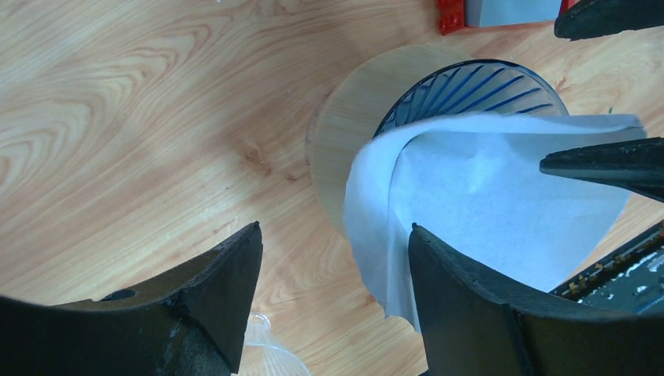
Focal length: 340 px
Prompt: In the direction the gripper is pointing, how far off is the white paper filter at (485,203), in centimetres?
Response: 1.2 cm

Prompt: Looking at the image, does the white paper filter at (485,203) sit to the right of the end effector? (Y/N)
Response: Y

